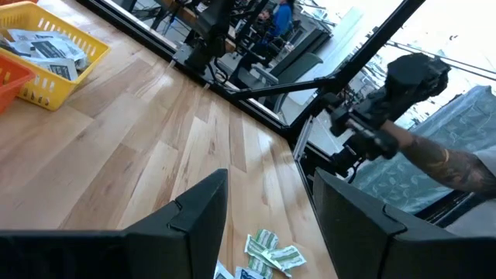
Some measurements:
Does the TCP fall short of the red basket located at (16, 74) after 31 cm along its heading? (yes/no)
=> No
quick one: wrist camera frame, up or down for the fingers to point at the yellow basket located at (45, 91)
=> Up
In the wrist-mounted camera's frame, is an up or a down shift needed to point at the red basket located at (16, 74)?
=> Up
